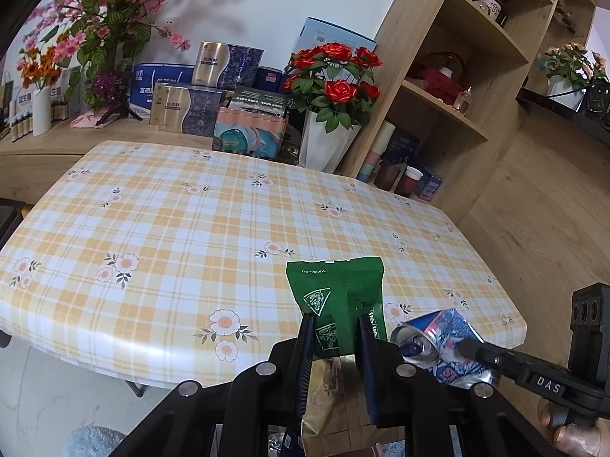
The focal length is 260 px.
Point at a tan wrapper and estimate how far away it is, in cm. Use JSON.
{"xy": [335, 425], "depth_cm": 9.4}
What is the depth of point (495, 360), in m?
0.176
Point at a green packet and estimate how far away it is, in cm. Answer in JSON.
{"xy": [335, 290], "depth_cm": 12.3}
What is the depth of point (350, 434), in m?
0.094
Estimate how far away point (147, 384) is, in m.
0.212
